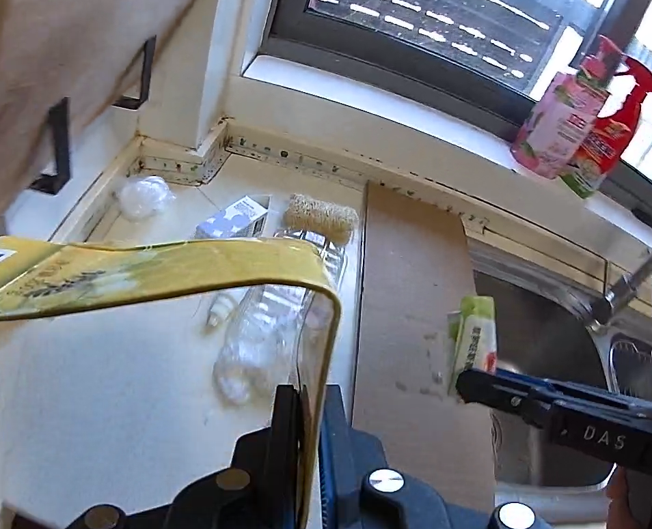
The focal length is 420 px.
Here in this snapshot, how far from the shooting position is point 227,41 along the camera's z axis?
18.60 inches

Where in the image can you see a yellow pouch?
[137, 274]

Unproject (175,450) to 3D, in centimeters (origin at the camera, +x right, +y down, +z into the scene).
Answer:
(-12.4, 15.4, 31.2)

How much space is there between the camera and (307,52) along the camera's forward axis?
622 mm

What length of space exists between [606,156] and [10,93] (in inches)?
30.33

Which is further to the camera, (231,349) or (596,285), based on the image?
(596,285)

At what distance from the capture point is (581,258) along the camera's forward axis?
27.20 inches

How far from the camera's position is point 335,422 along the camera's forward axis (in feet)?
0.335

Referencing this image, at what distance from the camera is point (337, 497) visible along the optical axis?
7.6 cm

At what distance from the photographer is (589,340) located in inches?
24.27

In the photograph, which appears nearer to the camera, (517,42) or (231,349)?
(231,349)

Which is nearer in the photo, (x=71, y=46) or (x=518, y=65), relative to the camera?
(x=71, y=46)

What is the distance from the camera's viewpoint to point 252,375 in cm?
38.1

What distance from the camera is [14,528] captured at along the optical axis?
0.234m

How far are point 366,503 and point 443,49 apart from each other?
0.732 m

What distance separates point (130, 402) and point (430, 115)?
0.585 meters

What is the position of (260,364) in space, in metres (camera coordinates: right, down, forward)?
(-0.062, 0.095, 0.391)

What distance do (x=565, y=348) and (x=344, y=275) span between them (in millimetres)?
448
